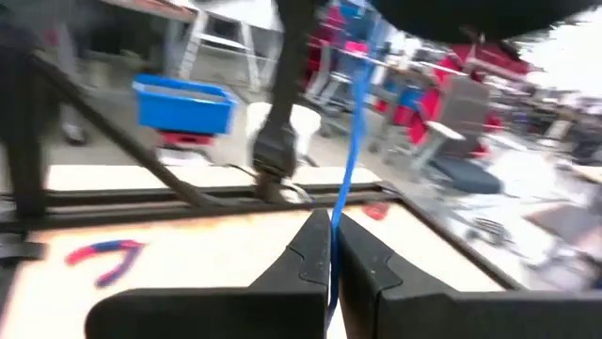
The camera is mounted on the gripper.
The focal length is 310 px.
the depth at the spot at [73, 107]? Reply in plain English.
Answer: The camera sees the spot at [73, 107] at a depth of 36.4 centimetres.
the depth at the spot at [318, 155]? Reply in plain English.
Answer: The camera sees the spot at [318, 155] at a depth of 298.1 centimetres.
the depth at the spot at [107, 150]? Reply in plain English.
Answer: The camera sees the spot at [107, 150] at a depth of 200.6 centimetres.
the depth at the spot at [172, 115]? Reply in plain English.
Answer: The camera sees the spot at [172, 115] at a depth of 173.9 centimetres.
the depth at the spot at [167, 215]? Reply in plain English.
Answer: The camera sees the spot at [167, 215] at a depth of 49.4 centimetres.
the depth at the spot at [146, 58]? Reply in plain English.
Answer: The camera sees the spot at [146, 58] at a depth of 275.9 centimetres.
